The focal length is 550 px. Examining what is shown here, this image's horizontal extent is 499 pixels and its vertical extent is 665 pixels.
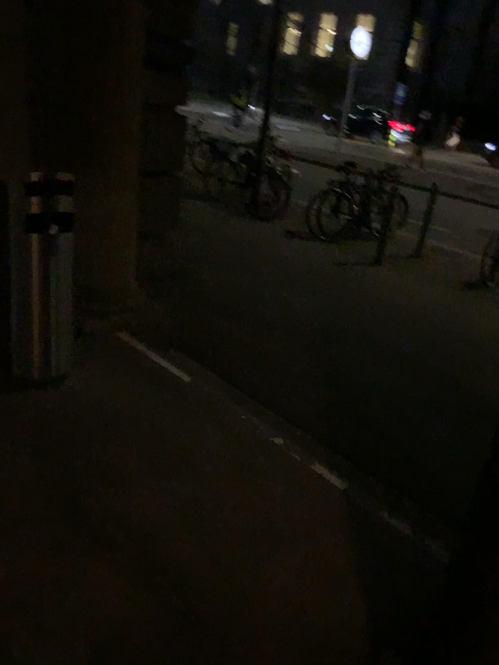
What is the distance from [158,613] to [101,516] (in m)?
0.46

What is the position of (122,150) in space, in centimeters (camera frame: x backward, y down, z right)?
(-312, -99, -72)

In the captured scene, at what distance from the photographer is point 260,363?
3.77 m

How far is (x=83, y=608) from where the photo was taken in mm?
1655

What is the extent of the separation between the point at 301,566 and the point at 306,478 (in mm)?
505

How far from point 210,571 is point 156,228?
3528mm

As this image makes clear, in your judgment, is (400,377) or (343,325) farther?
(343,325)

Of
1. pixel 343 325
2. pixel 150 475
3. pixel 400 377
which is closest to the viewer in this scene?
pixel 150 475

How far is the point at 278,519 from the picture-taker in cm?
213

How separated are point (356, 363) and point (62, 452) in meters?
2.31

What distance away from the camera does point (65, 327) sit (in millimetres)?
2674

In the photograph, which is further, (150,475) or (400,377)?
(400,377)

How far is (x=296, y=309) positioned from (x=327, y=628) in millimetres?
3320

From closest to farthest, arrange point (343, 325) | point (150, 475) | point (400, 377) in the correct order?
point (150, 475), point (400, 377), point (343, 325)

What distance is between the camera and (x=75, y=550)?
185 cm

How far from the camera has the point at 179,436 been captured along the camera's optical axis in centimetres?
255

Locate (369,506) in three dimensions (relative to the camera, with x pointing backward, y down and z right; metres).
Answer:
(-2.27, 0.75, 0.50)

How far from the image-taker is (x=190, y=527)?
6.63 ft

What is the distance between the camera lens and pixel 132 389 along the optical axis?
2885 mm

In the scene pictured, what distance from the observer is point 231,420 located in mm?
2738

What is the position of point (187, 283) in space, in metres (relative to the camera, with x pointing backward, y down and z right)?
(-4.99, -0.38, -0.56)

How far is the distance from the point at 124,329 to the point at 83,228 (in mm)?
679
